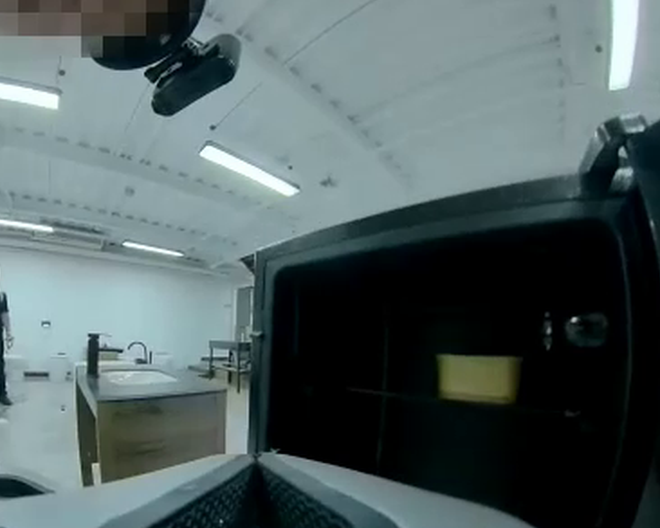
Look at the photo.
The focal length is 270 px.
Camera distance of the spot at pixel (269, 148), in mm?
Approximately 2931 mm.
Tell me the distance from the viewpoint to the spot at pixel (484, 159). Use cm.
Roughly 316.2 cm from the viewpoint.
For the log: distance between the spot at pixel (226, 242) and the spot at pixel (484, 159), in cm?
They're about 460.1 cm apart.
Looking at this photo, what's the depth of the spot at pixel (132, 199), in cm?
348.4 cm.
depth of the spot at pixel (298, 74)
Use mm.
Somewhere near 2055 mm.
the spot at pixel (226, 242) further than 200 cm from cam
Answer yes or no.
Yes
